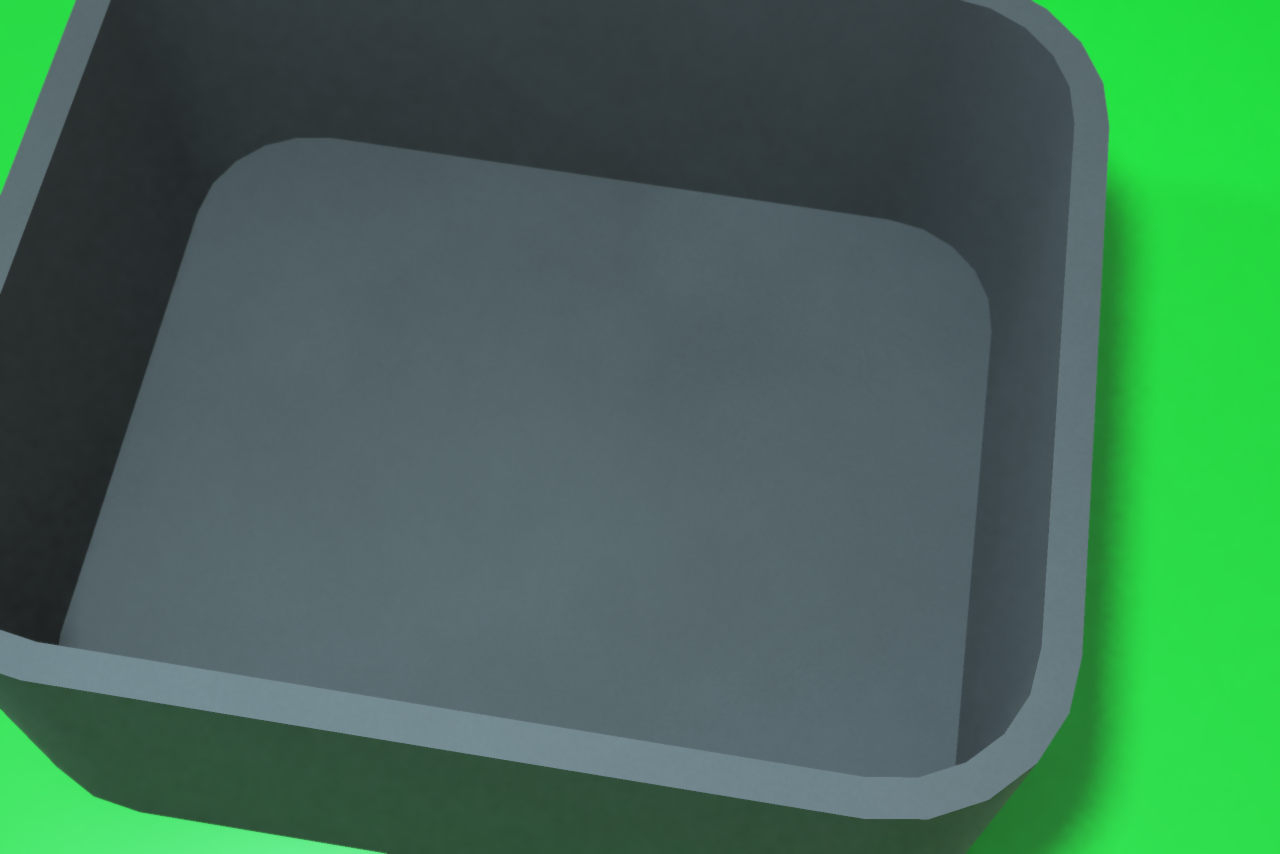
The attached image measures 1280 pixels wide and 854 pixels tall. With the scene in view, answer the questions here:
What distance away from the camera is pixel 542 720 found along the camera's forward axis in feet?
1.09

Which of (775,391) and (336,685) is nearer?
(336,685)

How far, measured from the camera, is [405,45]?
0.36 meters

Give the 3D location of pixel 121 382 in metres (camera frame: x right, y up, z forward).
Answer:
(-0.102, 0.009, 0.349)

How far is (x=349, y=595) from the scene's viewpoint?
1.120 ft

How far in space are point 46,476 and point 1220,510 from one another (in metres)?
0.23

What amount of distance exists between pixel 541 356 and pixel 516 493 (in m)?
0.03

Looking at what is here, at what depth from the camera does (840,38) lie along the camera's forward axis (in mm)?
333

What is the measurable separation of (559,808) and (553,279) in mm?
135

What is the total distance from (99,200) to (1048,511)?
17.6 centimetres

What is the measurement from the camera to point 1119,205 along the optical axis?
1.276ft

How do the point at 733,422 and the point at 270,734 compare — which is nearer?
the point at 270,734

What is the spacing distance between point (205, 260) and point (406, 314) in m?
0.04

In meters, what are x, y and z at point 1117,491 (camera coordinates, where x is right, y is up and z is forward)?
(0.096, -0.013, 0.358)

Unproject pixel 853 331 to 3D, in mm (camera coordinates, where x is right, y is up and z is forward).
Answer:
(44, 20, 370)

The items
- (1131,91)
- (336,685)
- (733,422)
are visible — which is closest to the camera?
(336,685)

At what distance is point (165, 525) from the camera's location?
0.35 m

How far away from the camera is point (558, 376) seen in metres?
0.36

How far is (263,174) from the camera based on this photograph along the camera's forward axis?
15.13 inches

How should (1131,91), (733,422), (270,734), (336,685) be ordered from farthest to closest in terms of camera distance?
(1131,91), (733,422), (336,685), (270,734)

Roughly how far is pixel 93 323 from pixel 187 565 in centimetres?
5.0

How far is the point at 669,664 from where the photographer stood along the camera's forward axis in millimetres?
337

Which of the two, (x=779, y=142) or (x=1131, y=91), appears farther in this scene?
(x=1131, y=91)
